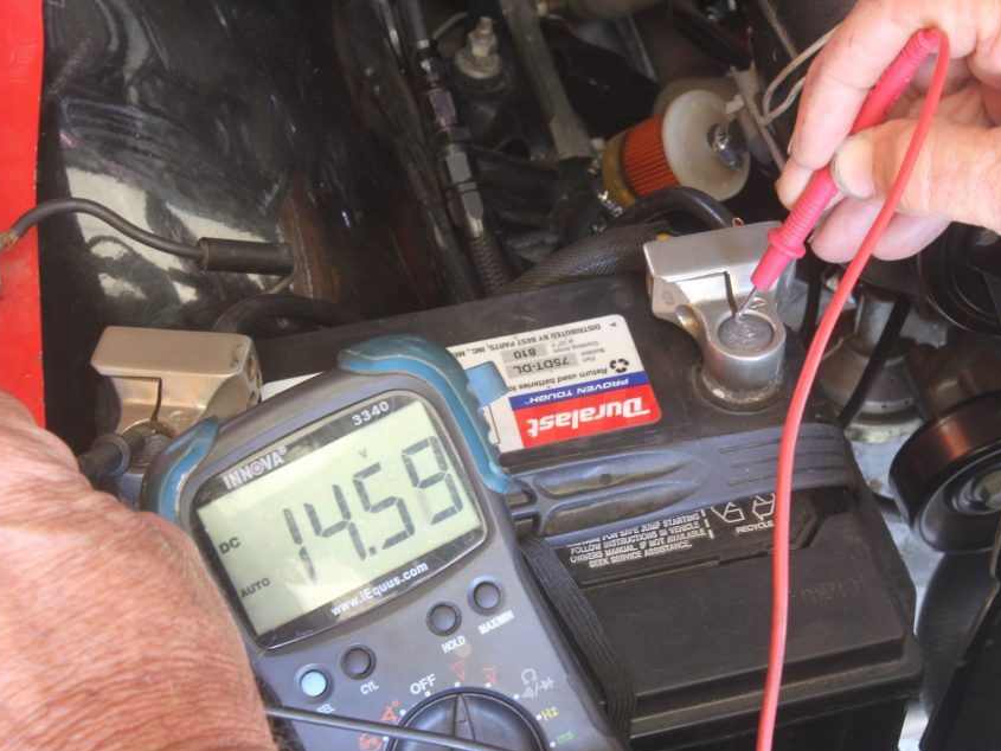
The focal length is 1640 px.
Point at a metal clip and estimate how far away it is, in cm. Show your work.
Pixel: (714, 305)
Endpoints: (688, 237), (763, 402)
Apparent size = sqrt((763 - 688)**2 + (402 - 237)**2) = 181 px
Real size ~ 6.1 cm
Depth = focal length * real size / apparent size = 1640 * 6.1 / 181 = 55.3 cm
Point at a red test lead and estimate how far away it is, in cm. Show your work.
Pixel: (825, 178)
Endpoints: (738, 315), (929, 30)
Apparent size = sqrt((929 - 738)**2 + (315 - 30)**2) = 343 px
Real size ~ 10.6 cm
Depth = focal length * real size / apparent size = 1640 * 10.6 / 343 = 50.7 cm
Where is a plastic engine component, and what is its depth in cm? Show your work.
Pixel: (673, 152)
Endpoints: (603, 173), (726, 123)
Apparent size = sqrt((726 - 603)**2 + (173 - 123)**2) = 133 px
Real size ~ 5.7 cm
Depth = focal length * real size / apparent size = 1640 * 5.7 / 133 = 70.3 cm
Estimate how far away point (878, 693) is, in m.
0.524
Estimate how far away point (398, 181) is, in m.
0.727
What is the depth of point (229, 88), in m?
0.640
